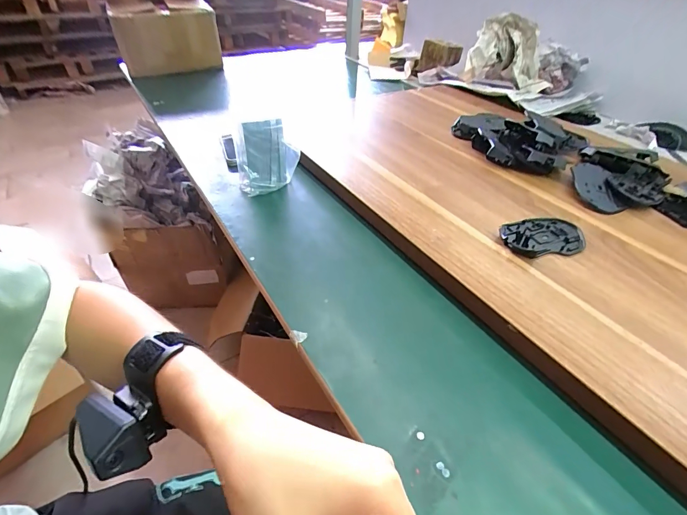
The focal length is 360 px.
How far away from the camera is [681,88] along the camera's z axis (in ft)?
3.375

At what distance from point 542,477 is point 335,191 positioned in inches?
16.81

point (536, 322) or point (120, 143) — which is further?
point (120, 143)

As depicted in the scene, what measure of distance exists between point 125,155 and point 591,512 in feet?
4.014

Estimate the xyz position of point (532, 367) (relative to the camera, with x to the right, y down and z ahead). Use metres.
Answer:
(0.179, 0.105, 0.344)

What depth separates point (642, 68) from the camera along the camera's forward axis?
1013 mm

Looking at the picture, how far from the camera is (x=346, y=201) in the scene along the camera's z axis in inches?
21.64

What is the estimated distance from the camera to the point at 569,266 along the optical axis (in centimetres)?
43.3

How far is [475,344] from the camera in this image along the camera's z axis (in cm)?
38.8

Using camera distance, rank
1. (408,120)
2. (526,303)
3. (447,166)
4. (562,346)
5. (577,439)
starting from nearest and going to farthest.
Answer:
(577,439), (562,346), (526,303), (447,166), (408,120)

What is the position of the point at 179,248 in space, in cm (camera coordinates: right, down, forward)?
(-50.5, -2.8, 112.1)

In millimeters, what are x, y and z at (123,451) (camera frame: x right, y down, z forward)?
(-136, 119, 224)

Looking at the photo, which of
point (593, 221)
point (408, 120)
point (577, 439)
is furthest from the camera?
point (408, 120)

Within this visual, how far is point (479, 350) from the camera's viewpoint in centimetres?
38.3

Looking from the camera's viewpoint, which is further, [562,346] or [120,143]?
[120,143]

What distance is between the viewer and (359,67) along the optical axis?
4.074ft

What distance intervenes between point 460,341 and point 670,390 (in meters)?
0.176

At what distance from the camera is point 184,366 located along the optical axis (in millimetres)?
248

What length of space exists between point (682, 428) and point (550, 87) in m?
0.902

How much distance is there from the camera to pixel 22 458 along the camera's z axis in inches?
36.24

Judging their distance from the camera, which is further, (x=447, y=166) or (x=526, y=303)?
(x=447, y=166)

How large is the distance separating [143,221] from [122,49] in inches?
18.54

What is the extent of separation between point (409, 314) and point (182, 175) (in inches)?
36.15
